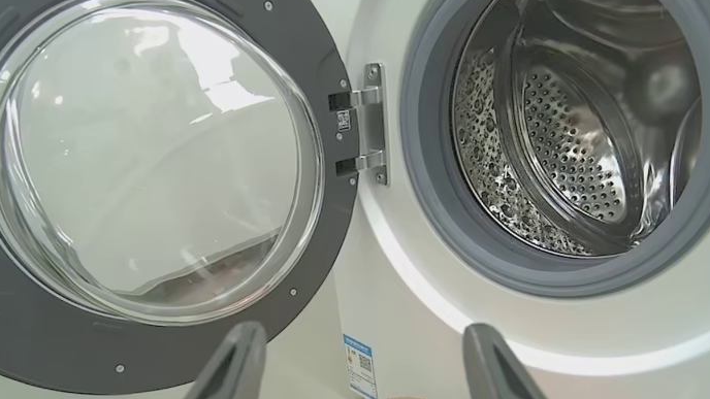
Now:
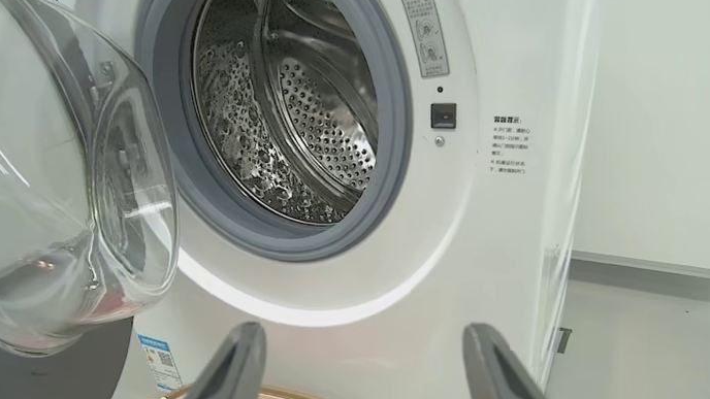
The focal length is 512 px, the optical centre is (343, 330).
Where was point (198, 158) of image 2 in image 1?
[444, 171]
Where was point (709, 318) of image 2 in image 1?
out of view
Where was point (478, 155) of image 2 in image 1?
out of view
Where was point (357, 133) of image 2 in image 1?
[605, 153]
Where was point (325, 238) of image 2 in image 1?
[583, 277]
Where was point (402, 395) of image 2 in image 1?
out of view
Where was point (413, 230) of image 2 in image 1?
[709, 286]
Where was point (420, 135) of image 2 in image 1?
out of view
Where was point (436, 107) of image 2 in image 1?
out of view
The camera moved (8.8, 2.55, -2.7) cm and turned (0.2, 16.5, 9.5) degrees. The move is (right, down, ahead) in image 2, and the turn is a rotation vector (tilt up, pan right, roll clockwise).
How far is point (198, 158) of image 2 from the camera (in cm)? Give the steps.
Match in image 1: (444, 171)
Lens distortion: small
Without the rotation = (444, 171) rotated by (-0.2, -16.5, -9.5) degrees = (269, 172)
Shift in x = 269 - 198 = 71 px
Pixels from centre = 269 - 343 = -74 px
Depth = (focal length * move right - pixels from centre * move ahead) / shift = (512 * 8.8 - (-74) * (-2.7)) / 71 = (4505.6 - 199.8) / 71 = 4305.8 / 71 = 60.6 cm
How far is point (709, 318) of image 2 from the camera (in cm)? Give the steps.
Match in image 1: out of view, so can't triangulate
Estimated depth ≈ 94.6 cm
